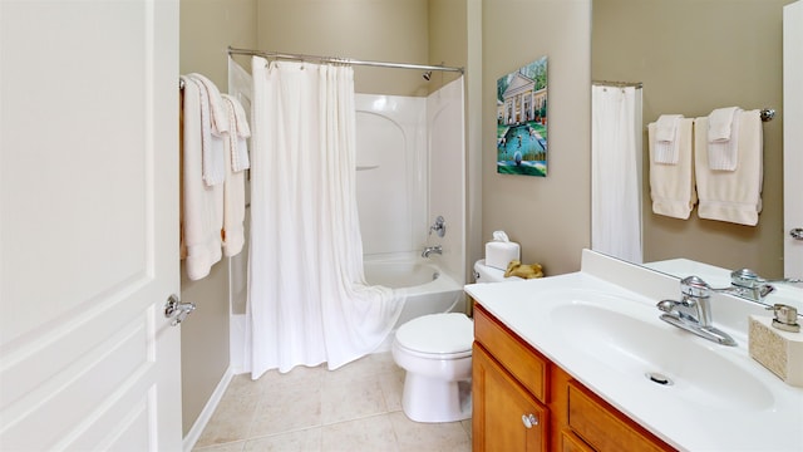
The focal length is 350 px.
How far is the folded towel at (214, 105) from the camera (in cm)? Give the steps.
Endpoints: (197, 73), (224, 135)
Actual span ~ 28.0 cm
Span in pixels = sqrt((224 - 197)**2 + (135 - 73)**2) = 68 px
Distance = focal length * actual span / span in pixels = 350 * 28.0 / 68 = 144.1 cm
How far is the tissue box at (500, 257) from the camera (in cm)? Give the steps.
Endpoints: (485, 255), (520, 255)
Actual span ~ 20.4 cm
Span in pixels = 520 - 485 = 35 px
Distance = focal length * actual span / span in pixels = 350 * 20.4 / 35 = 204.0 cm
